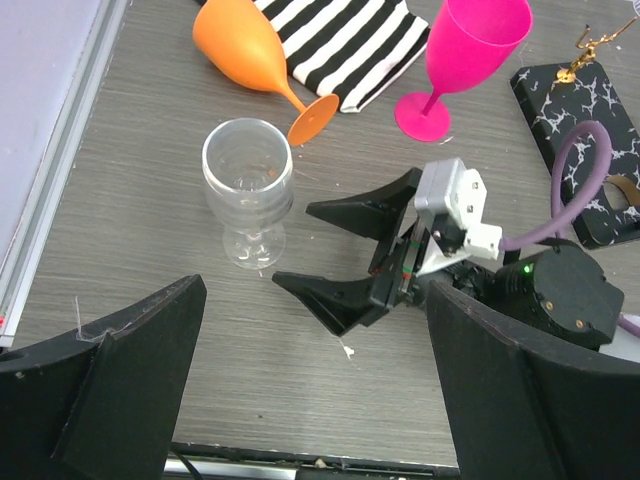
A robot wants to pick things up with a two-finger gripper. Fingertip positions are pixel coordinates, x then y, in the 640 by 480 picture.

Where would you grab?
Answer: [[192, 183], [305, 177]]

